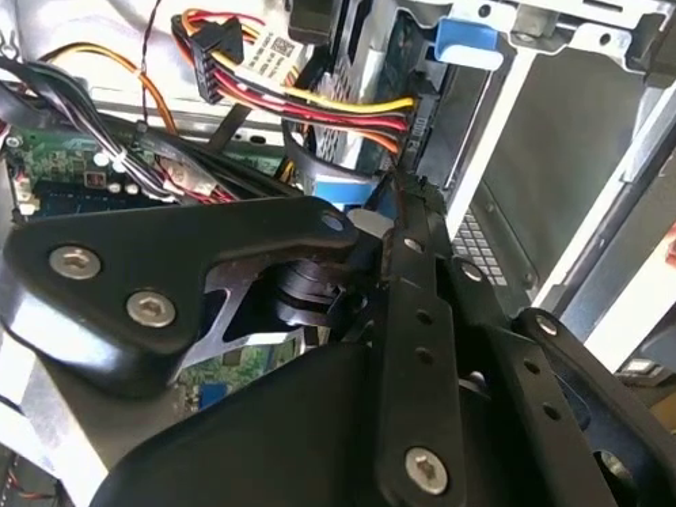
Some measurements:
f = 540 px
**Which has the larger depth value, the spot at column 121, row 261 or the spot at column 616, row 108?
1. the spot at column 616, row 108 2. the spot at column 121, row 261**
1

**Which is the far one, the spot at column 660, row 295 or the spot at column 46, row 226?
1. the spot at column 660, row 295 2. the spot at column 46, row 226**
1

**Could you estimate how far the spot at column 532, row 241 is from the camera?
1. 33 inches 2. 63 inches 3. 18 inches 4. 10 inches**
4

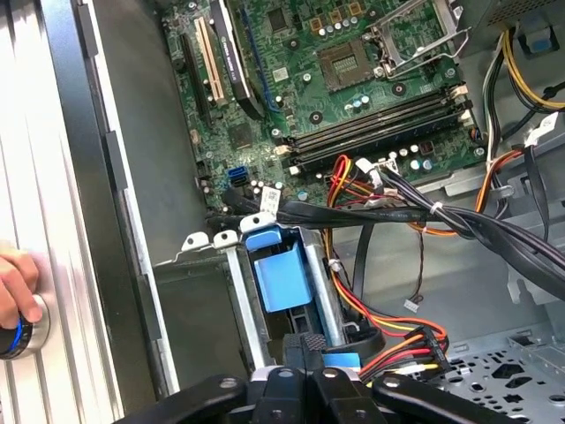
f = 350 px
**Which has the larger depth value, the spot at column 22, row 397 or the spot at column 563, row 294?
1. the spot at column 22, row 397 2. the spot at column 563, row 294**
1

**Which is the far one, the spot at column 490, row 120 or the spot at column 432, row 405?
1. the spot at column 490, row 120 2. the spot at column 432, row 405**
1

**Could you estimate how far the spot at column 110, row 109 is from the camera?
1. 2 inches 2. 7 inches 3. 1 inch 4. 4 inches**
2

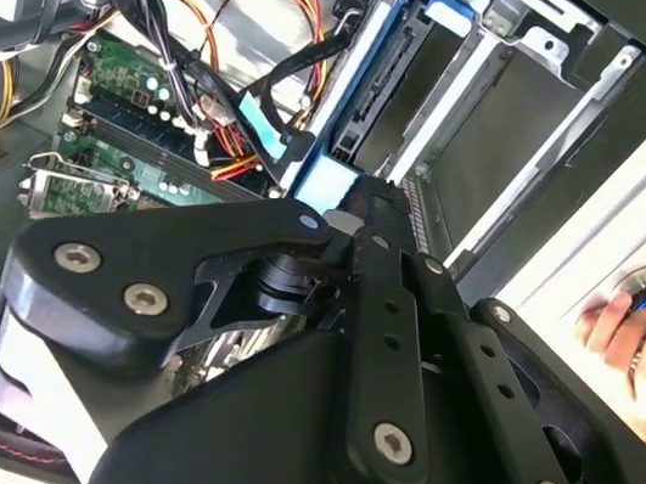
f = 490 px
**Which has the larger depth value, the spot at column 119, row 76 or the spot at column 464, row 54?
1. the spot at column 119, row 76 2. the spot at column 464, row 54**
1

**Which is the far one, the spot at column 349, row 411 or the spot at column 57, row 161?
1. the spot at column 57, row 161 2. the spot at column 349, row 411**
1

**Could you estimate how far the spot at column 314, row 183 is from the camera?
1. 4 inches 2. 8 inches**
2

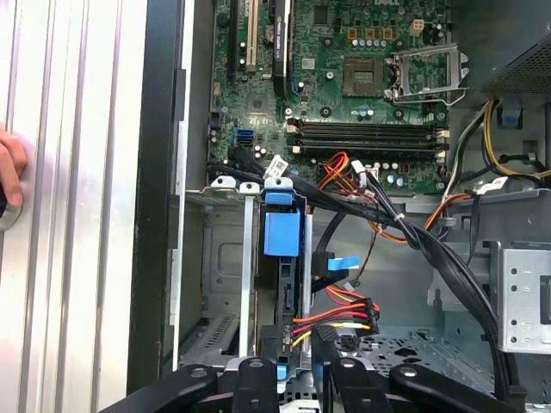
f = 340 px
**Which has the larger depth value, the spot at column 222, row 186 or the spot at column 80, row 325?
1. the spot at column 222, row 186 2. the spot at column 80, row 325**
2

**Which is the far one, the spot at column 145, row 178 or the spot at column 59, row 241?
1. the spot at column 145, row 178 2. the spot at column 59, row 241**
2

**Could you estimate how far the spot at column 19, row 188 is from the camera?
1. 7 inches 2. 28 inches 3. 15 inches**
3

